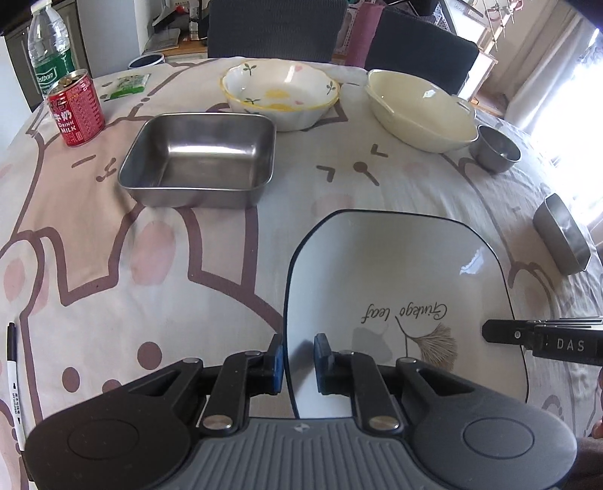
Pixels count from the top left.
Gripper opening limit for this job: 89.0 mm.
Give the depth of the point at (x=306, y=180) relative to the camera. I need it in centimeters.
Answer: roughly 27.8 cm
Straight-line distance, the point at (x=75, y=175) to the point at (x=413, y=372)? I need it in centimeters.
Answer: roughly 36.9 cm
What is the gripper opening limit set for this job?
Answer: 89.0 mm
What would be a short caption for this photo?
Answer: Robot gripper above a table of dishes
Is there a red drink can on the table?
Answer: Yes, there is
What is the true 3D distance from the square steel tray at (x=200, y=158) to the cloth-covered table at (x=113, y=264)? I need it in centimeters.
Answer: roughly 14.1 cm
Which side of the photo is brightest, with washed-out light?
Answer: The right side
Any idea how far the point at (x=400, y=331) is from the point at (x=306, y=180)? I need it in centimeters.
Answer: roughly 17.6 cm
